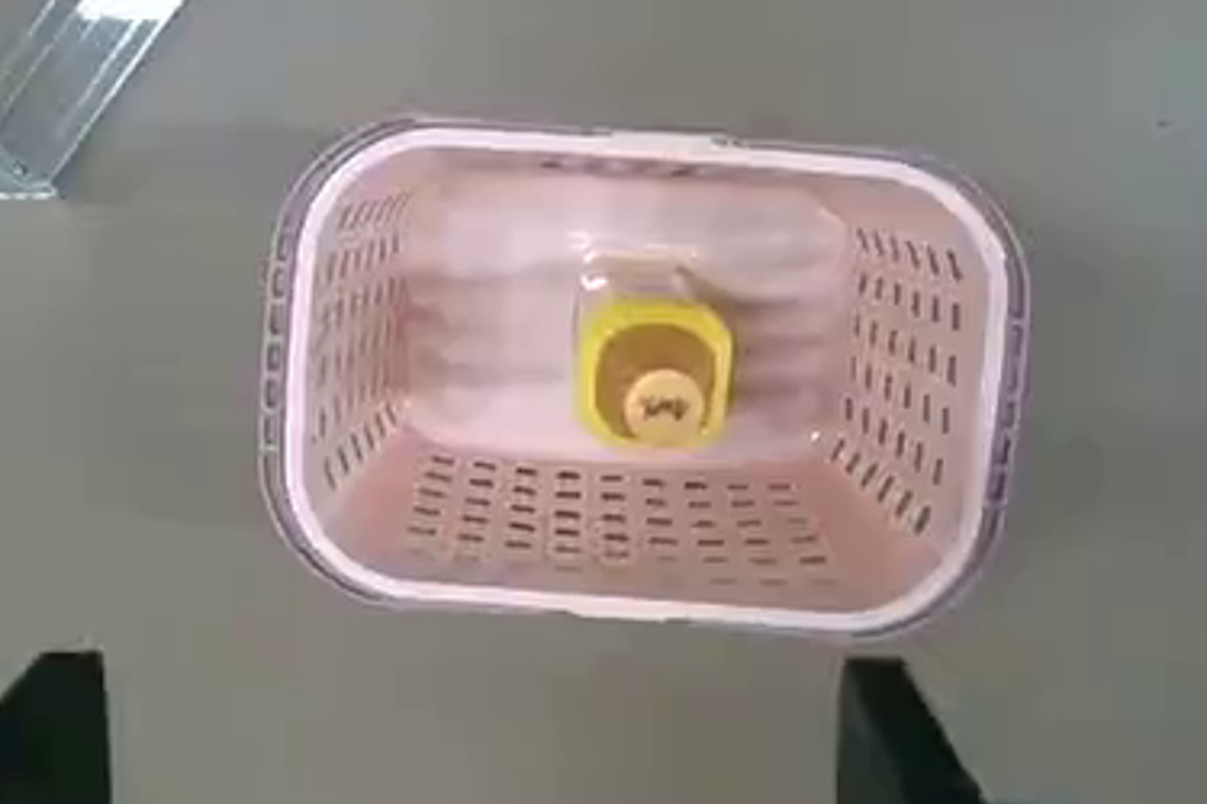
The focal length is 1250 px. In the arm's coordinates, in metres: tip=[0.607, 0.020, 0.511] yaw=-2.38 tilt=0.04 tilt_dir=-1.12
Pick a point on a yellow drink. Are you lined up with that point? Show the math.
Yellow drink: at (654, 368)
Spot straight below the gripper: (534, 284)
Error right in the picture ≈ 0.048 m
Error up in the picture ≈ -0.014 m
Picture right, in the arm's axes = (cos(yaw), sin(yaw)) = (cos(-2.38), sin(-2.38)) = (-0.724, -0.690)
Picture up, in the arm's axes = (-sin(yaw), cos(yaw)) = (0.690, -0.724)
Move = error right * picture right + error up * picture up = 0.048 * (-0.724, -0.690) + (-0.014) * (0.690, -0.724) = (-0.044, -0.023) m
New position = tip + move = (0.607, 0.020) + (-0.044, -0.023) = (0.563, -0.003) m
Distance to move = sqrt((-0.044)^2 + (-0.023)^2) = 0.050 m
Lined up (within 0.02 m)? 0.050 >= 0.02, so no
